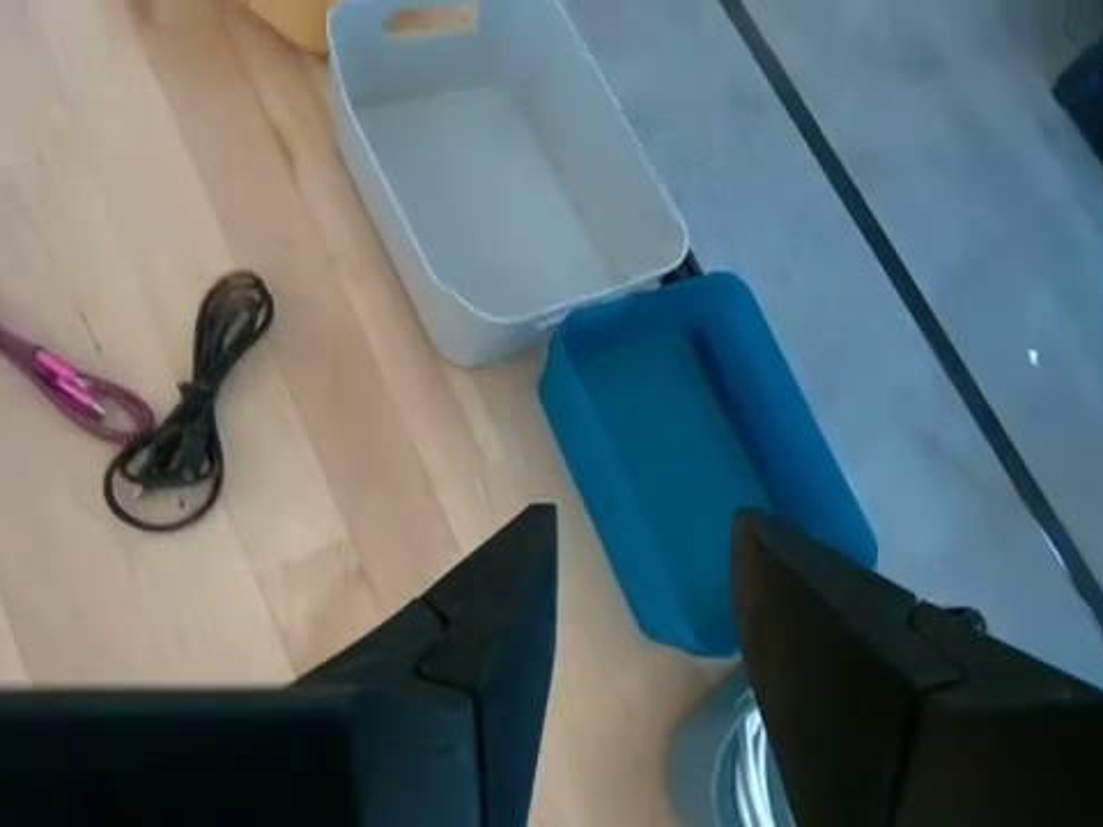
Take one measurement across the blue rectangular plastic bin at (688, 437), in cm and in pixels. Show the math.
Physical span ≈ 13.6 cm
Edge pixels: (591, 514), (807, 406)
Apparent span = √((807 − 591)² + (514 − 406)²) = 241 px
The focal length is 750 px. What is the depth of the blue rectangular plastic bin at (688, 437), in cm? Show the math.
Distance = focal length × physical span / apparent span = 750 × 13.6 / 241 = 42.3 cm
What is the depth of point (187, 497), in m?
0.350
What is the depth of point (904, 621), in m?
0.070
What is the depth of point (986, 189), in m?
2.027
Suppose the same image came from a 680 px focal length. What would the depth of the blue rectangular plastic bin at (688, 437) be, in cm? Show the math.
Distance = focal length × physical span / apparent span = 680 × 13.6 / 241 = 38.4 cm
